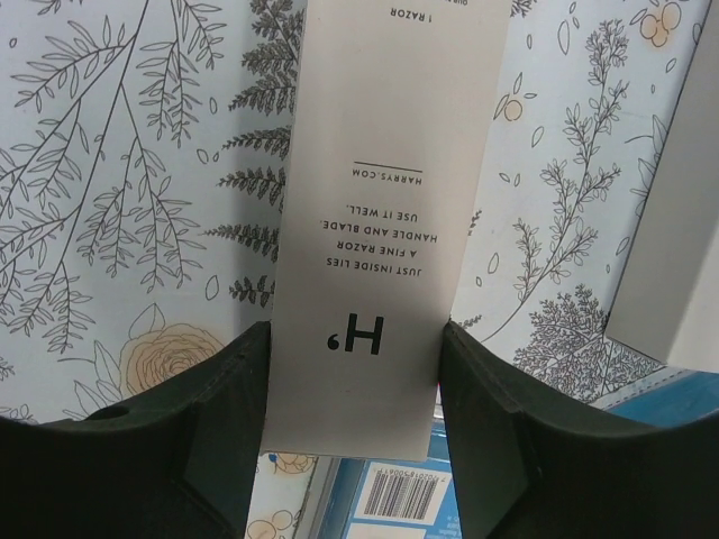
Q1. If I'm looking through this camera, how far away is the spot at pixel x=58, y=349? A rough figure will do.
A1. ~16cm.

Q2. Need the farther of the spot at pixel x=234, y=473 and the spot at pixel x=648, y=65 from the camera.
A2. The spot at pixel x=648, y=65.

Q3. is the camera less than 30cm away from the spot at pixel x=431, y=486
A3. Yes.

